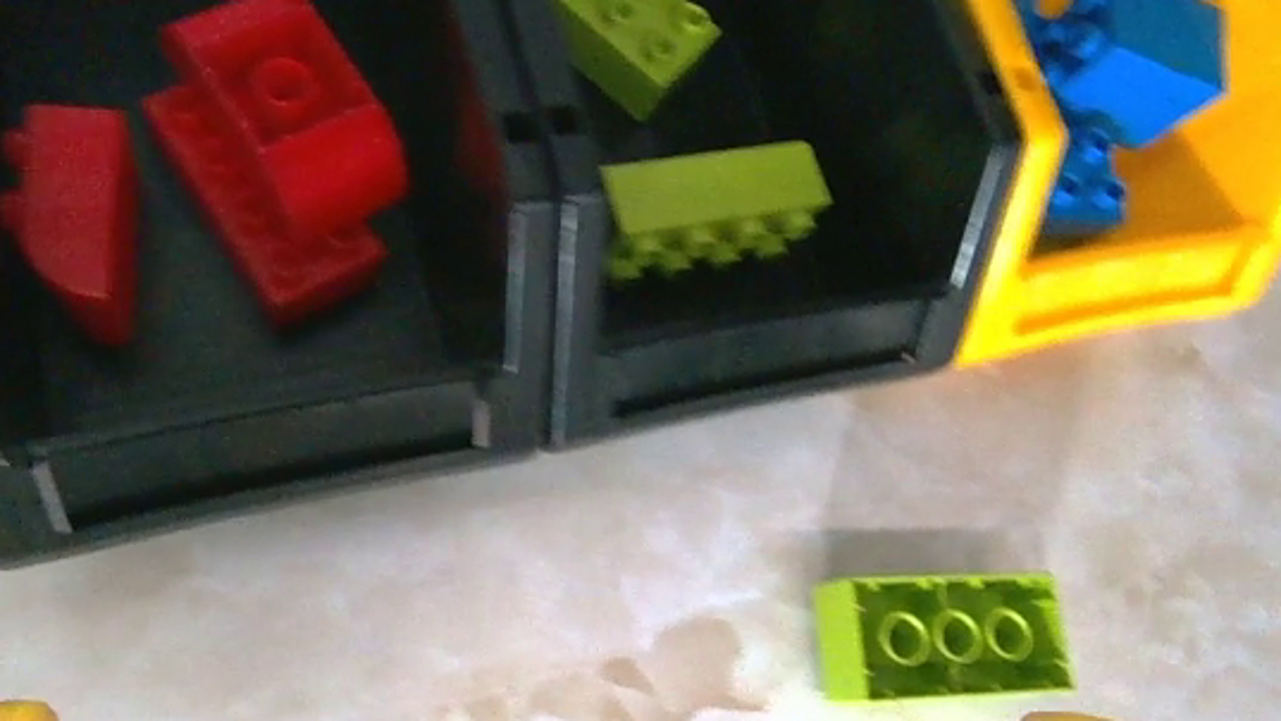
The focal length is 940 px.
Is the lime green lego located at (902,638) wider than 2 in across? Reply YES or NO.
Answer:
NO
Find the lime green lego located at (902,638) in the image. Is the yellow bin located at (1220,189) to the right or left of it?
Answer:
right
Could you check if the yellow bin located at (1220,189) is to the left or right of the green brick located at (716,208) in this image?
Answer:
right
